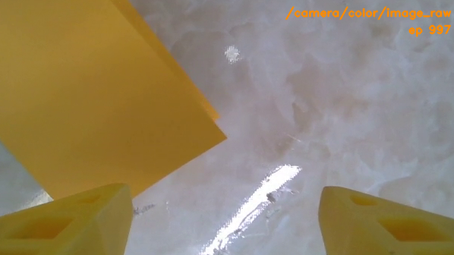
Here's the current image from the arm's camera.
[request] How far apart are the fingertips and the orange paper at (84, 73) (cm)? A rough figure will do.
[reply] 7 centimeters.
